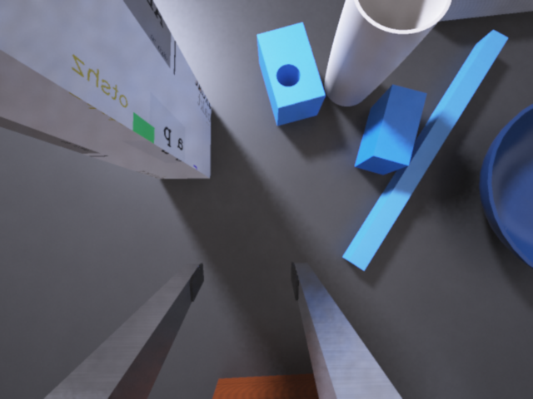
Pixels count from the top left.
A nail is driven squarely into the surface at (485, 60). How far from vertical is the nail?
~0°

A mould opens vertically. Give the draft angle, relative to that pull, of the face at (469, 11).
~0°

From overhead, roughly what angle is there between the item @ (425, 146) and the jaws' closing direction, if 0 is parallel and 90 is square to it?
~56°

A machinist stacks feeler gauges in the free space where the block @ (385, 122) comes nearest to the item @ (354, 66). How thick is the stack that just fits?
~0.007 m

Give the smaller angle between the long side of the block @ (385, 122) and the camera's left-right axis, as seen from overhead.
~73°

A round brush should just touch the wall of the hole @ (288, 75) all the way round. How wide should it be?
~0.021 m

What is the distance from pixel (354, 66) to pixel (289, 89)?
~0.051 m

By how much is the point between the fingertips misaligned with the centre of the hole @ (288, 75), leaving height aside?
~0.155 m

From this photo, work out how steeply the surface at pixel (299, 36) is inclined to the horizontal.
~0°

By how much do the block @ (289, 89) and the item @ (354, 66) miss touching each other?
~0.012 m

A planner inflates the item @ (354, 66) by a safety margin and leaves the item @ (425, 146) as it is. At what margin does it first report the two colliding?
~0.063 m

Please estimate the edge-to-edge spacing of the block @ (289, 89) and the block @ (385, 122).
~0.050 m

